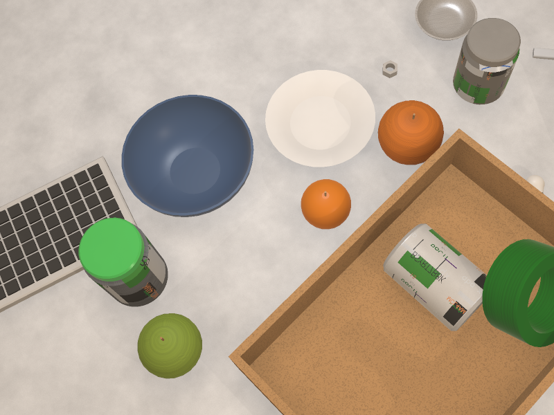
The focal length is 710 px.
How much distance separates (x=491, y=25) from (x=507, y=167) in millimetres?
179

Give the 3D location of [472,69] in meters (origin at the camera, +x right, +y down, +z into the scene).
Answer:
(0.240, -0.169, 0.873)

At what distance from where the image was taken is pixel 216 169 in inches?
36.74

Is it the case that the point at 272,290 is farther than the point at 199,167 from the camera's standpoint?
No

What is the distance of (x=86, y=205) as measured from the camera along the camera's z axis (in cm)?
91.9

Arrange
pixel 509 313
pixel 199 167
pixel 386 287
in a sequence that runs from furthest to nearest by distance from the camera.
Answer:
pixel 199 167 > pixel 386 287 > pixel 509 313

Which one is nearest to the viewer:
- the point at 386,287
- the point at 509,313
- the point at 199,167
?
the point at 509,313

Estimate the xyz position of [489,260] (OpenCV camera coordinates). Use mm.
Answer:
(257, 64, 860)

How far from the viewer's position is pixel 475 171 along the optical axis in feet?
2.869

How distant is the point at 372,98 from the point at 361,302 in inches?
11.11

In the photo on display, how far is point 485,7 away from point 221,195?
1.498ft

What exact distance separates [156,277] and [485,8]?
0.586 m

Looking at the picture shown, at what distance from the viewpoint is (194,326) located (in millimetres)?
818

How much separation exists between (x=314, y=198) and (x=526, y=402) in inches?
12.69

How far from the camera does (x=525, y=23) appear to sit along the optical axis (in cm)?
98.1

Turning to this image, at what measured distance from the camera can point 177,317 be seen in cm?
81.3

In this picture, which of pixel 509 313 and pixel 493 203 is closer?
pixel 509 313

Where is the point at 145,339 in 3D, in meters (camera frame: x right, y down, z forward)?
(-0.147, 0.148, 0.797)

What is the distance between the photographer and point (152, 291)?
33.42 inches

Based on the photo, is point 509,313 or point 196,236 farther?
point 196,236

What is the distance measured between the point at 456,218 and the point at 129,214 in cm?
41.3

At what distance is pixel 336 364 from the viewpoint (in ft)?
2.721

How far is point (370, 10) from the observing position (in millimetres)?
1010
